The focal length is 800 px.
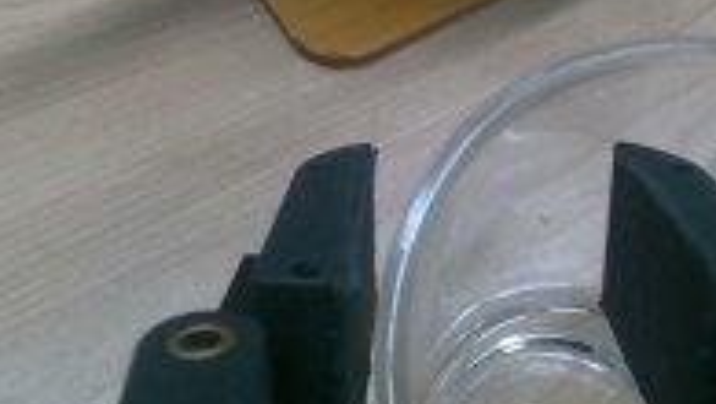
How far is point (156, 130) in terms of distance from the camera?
6.94 inches

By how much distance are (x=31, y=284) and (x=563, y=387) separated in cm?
10.6

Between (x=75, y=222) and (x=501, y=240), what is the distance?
0.09 m

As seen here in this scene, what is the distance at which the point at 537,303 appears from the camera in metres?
0.16

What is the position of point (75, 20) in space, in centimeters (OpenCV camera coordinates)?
(-6.5, -4.2, 18.7)

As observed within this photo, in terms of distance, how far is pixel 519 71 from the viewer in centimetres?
18.7

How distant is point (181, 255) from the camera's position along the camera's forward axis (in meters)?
0.17

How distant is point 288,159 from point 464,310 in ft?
0.16

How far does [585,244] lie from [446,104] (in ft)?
0.15

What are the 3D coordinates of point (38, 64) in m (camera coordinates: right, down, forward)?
(-0.071, -0.031, 0.182)

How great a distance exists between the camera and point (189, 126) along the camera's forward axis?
17.7cm

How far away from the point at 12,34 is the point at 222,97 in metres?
0.05

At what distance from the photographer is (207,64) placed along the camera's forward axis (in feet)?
0.60

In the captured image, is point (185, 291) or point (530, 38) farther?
point (530, 38)

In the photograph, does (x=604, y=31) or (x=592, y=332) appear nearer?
(x=592, y=332)

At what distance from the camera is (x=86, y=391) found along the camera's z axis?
153 millimetres

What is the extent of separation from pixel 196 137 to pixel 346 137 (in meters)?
0.03

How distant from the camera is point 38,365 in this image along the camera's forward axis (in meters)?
0.15

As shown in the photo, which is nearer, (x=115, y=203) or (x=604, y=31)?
(x=115, y=203)

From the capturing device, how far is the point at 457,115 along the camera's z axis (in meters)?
0.18

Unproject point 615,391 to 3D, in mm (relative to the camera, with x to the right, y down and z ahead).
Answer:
(51, 37, 156)
